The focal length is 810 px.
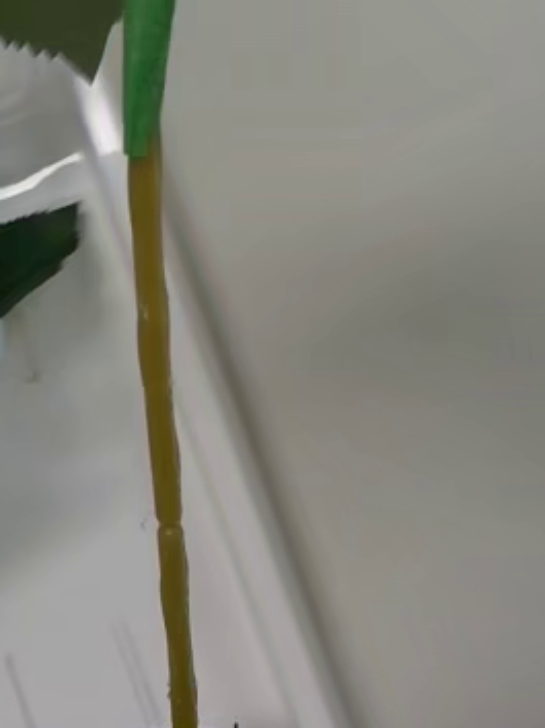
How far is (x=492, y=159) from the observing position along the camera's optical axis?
34.6 cm

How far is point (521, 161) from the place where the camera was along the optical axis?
34.7 centimetres

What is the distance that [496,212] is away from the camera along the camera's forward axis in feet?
1.14

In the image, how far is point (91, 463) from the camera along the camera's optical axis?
332mm

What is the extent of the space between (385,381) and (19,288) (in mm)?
155

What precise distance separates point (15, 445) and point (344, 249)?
16.1 centimetres

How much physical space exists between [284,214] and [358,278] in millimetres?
41

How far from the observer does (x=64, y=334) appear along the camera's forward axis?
0.33 m

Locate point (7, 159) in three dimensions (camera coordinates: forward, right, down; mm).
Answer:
(328, -111, -86)

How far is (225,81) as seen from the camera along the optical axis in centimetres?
34.2

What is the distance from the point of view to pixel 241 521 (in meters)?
0.30

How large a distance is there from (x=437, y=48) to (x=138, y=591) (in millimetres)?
260

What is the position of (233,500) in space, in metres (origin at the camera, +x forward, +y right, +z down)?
(0.303, -0.015, 0.051)

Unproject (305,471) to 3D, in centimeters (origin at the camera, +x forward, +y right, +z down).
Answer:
(34.2, 1.3, 4.5)

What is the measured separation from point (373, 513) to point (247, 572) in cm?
6.6

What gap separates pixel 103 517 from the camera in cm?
33.2

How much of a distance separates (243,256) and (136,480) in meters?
0.10

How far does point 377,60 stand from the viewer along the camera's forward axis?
34.5 centimetres
